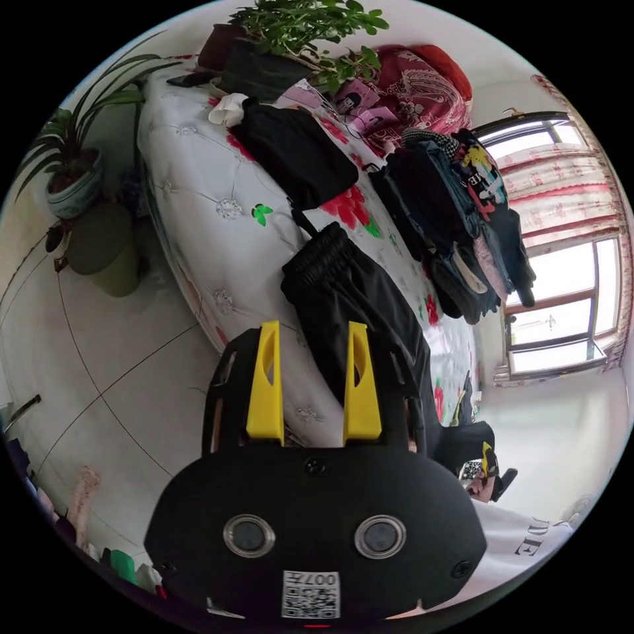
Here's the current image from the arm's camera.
Prompt: From the spot at pixel column 400, row 231, how far is the spot at pixel column 305, row 318 in m? Roughly is fine. Reply in plain English.
Response: Just about 0.54 metres.

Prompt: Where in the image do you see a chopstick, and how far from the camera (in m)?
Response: The camera can't see the chopstick from here.

Prompt: Depth of the pants at column 349, row 304 from the viewer in m? Roughly is fine. Reply in plain English.
Response: Maybe 0.22 metres.

